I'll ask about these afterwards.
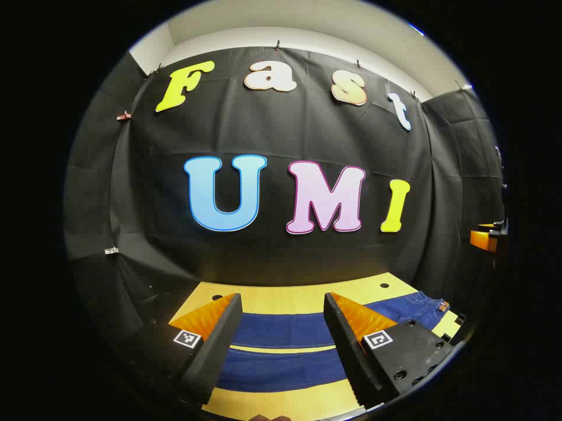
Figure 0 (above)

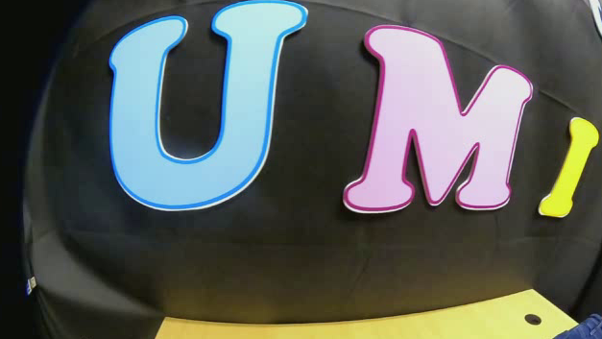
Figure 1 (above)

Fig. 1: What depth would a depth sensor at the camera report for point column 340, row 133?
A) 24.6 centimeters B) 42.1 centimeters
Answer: B) 42.1 centimeters
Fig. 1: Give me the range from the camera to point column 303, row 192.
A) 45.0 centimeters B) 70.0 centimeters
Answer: A) 45.0 centimeters
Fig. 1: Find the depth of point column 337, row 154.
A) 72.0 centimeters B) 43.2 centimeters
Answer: B) 43.2 centimeters
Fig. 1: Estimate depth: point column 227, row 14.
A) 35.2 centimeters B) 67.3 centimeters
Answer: A) 35.2 centimeters
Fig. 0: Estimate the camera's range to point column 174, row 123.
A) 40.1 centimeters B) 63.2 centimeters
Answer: B) 63.2 centimeters
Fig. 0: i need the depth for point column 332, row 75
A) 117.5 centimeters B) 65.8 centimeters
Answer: B) 65.8 centimeters
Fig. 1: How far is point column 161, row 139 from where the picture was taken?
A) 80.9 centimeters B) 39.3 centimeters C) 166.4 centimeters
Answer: B) 39.3 centimeters
